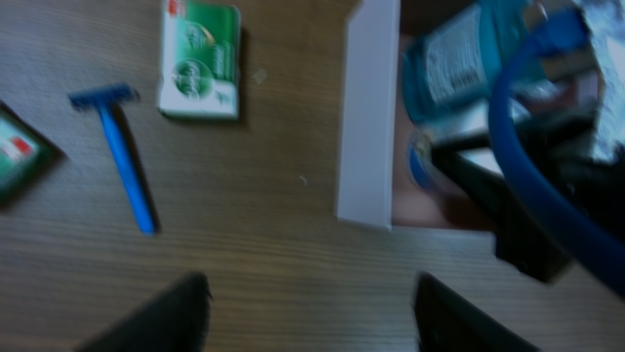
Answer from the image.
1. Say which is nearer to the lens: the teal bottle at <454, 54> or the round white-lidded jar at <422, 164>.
The teal bottle.
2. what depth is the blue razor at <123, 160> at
9.0 inches.
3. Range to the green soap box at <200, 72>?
9.3 inches.
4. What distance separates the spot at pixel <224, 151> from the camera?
10.4 inches.
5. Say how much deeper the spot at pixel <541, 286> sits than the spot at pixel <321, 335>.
2.9 inches.
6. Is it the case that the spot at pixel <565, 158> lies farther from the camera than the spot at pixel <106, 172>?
No.
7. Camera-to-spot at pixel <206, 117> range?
9.7 inches.
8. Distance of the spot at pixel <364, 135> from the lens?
9.5 inches.
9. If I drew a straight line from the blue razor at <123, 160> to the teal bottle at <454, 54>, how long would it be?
10.2 inches.
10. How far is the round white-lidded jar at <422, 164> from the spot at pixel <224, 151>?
6.8 inches.
